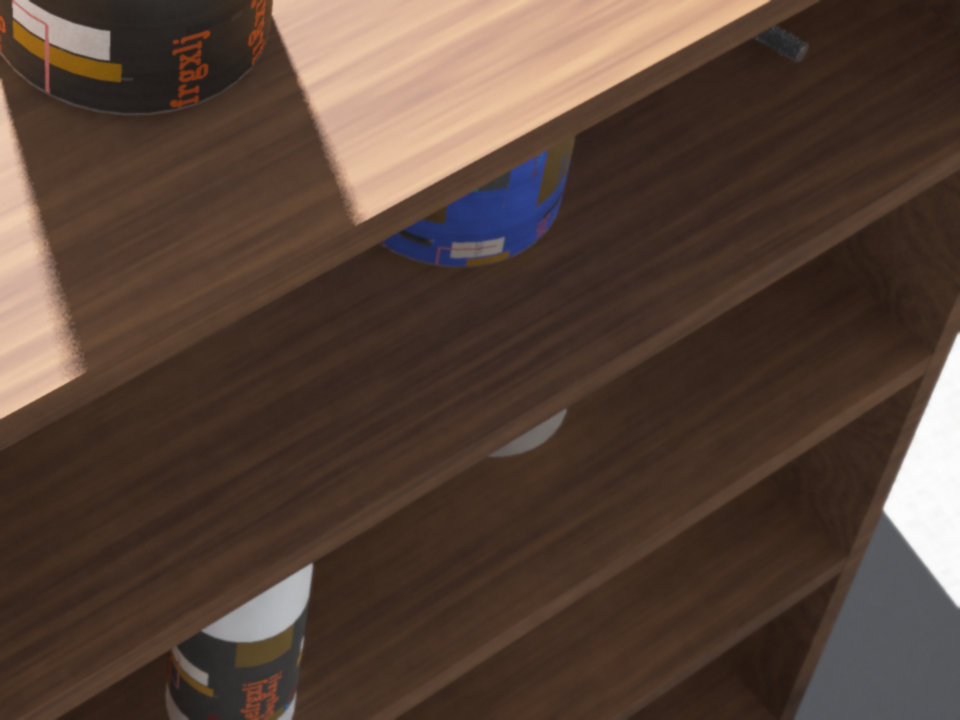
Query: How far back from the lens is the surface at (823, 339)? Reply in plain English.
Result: It's 1.057 meters away.
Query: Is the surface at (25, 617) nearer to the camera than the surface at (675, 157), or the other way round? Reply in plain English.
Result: The surface at (25, 617) is closer to the camera.
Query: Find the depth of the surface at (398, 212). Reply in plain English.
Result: Maybe 0.697 meters.
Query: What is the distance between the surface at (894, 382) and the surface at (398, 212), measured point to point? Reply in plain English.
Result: roughly 0.402 meters
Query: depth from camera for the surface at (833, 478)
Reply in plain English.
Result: 1.156 meters or so.
